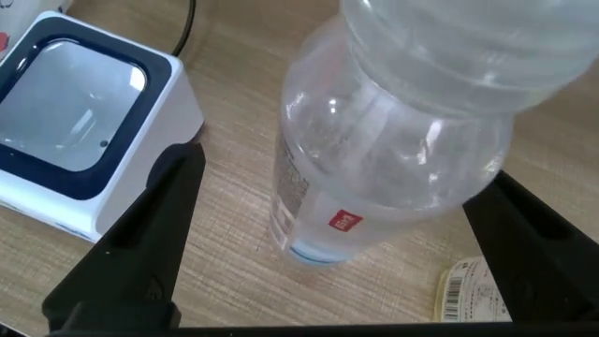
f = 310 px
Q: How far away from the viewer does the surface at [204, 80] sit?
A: 249 mm
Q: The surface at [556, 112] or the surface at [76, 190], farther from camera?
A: the surface at [556, 112]
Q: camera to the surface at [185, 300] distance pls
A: 188 mm
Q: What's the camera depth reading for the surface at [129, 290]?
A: 65 mm
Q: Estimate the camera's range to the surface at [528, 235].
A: 76 mm
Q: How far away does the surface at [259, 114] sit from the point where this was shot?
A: 238 mm
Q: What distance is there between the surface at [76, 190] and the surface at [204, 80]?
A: 136 mm
